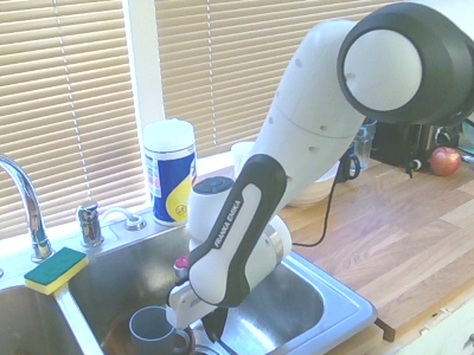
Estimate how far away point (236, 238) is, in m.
0.600
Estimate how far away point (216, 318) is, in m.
0.865
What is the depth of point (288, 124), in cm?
54.6
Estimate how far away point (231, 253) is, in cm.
61.0
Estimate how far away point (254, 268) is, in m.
0.644
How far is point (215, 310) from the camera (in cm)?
85.4
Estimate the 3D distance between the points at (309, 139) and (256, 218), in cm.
11.8
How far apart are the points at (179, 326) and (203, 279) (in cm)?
19.3
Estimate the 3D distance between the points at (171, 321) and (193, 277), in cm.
17.9
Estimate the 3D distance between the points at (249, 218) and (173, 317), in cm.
30.2
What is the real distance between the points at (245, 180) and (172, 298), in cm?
31.0
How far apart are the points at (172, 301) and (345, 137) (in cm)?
41.5
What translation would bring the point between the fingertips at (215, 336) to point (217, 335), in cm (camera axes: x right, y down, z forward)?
0.4, -0.9, -1.6
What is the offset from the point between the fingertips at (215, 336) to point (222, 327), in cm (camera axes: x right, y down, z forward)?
1.3, -2.4, -1.5
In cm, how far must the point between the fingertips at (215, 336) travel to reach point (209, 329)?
3.2
